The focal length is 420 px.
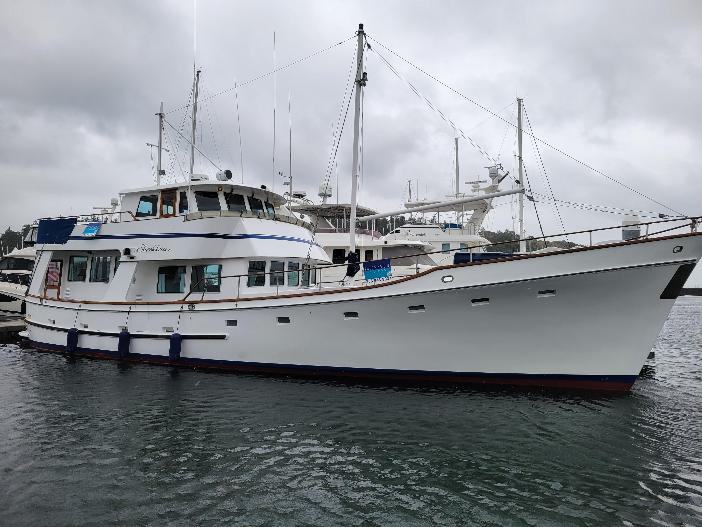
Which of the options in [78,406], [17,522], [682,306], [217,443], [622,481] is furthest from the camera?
[682,306]

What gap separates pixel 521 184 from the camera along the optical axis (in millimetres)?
13367

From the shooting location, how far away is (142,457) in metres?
5.49

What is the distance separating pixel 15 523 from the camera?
13.3ft

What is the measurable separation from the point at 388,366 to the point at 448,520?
462 cm

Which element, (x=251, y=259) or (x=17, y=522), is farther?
(x=251, y=259)

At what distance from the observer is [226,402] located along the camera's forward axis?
786cm

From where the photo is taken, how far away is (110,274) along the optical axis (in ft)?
41.2

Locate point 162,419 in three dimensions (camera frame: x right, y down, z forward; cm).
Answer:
(-313, 259, 695)

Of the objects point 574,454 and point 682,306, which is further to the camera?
point 682,306

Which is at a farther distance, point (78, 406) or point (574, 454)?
point (78, 406)

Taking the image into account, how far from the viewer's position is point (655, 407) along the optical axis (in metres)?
7.71

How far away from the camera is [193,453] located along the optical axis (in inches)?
222

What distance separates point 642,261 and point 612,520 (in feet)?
15.6

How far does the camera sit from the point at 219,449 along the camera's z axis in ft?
18.9

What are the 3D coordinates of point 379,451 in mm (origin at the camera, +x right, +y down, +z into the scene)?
(391, 2566, 5711)

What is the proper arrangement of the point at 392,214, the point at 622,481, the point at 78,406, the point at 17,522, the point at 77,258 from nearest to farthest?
the point at 17,522, the point at 622,481, the point at 78,406, the point at 392,214, the point at 77,258

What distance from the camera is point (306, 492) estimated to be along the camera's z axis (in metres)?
4.67

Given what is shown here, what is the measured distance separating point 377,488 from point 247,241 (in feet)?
24.1

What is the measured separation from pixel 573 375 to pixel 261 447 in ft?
19.8

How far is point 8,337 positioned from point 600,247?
21.1 meters

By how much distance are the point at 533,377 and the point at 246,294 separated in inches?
267

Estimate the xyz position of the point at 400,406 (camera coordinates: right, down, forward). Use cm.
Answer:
(88, 258, 753)
